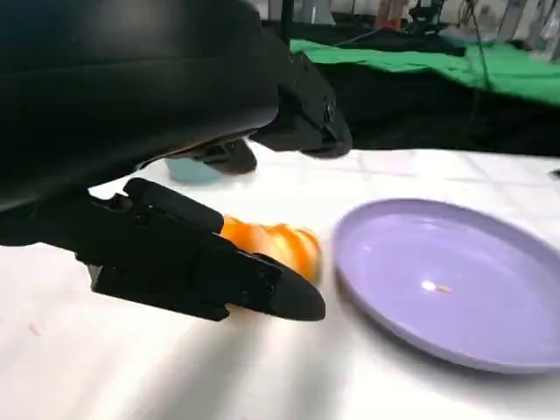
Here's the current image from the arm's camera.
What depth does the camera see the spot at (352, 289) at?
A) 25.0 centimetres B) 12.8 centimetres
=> A) 25.0 centimetres
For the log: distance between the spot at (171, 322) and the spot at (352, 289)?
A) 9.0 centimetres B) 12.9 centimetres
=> B) 12.9 centimetres
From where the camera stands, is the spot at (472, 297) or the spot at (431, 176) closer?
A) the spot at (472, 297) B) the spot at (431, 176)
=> A) the spot at (472, 297)
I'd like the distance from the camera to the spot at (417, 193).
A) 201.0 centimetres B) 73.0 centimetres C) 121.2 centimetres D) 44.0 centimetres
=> D) 44.0 centimetres
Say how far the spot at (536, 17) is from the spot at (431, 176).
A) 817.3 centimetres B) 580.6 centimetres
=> B) 580.6 centimetres
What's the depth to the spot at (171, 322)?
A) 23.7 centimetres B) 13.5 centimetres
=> A) 23.7 centimetres
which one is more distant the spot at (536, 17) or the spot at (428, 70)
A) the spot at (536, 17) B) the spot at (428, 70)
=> A) the spot at (536, 17)
